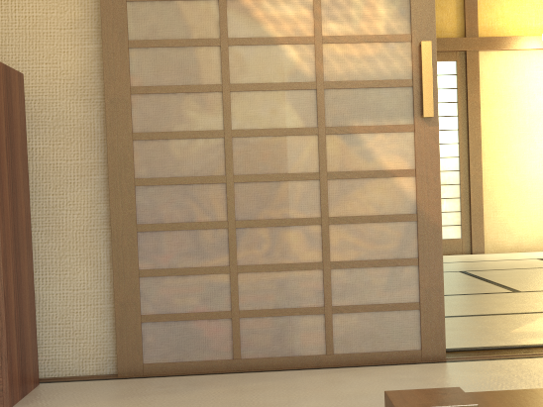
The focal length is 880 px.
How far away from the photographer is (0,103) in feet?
10.2

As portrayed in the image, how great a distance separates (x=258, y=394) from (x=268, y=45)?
1376 millimetres

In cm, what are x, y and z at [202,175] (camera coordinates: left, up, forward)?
(27, 11, 352)

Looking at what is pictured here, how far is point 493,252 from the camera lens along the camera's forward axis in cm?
957

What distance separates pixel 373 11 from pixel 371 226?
86 centimetres

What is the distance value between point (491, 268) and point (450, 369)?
175 inches

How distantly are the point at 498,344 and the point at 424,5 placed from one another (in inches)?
59.3

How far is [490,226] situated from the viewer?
9.56 meters

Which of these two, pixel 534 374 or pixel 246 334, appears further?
pixel 246 334

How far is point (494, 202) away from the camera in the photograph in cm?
956

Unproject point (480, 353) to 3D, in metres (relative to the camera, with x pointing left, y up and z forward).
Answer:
(-0.89, -0.64, 3.69)

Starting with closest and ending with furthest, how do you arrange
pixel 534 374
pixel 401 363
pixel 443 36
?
pixel 534 374, pixel 401 363, pixel 443 36

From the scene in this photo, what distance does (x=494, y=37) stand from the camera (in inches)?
374

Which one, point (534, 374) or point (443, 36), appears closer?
point (534, 374)

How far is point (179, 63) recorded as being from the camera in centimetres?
352

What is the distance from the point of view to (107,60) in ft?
11.5

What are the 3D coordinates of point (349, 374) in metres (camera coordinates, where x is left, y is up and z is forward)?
(-0.30, -0.65, 3.32)

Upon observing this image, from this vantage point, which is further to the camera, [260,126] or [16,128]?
[260,126]

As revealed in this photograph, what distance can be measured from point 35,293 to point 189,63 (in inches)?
44.0

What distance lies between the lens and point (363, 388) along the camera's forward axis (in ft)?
10.1

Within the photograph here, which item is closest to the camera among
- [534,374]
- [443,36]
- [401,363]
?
[534,374]

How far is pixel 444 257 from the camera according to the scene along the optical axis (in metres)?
9.10

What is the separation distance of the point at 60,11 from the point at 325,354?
1.74 meters
